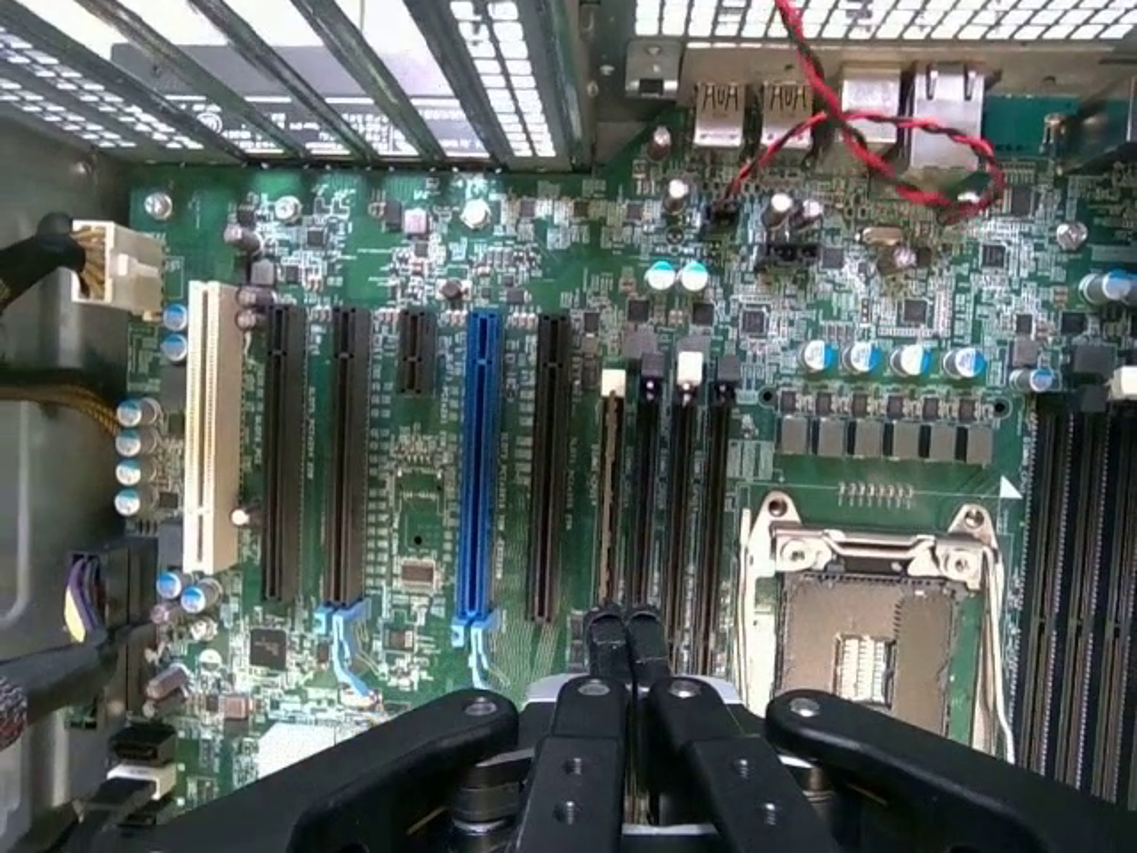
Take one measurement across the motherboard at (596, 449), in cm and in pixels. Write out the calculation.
Physical size ≈ 27.1 cm
Edges: (125, 480), (1036, 421)
Size in pixels = √((1036 - 125)² + (480 - 421)²) = 913 px
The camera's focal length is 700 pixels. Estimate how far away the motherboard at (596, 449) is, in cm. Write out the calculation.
Depth = focal length · physical size / size in pixels = 700 · 27.1 / 913 = 20.8 cm
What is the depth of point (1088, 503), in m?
0.197
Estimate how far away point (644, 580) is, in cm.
20.7
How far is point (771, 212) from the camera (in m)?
0.194
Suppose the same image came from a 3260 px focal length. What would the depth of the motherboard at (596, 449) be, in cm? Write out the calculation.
Depth = focal length · physical size / size in pixels = 3260 · 27.1 / 913 = 96.8 cm
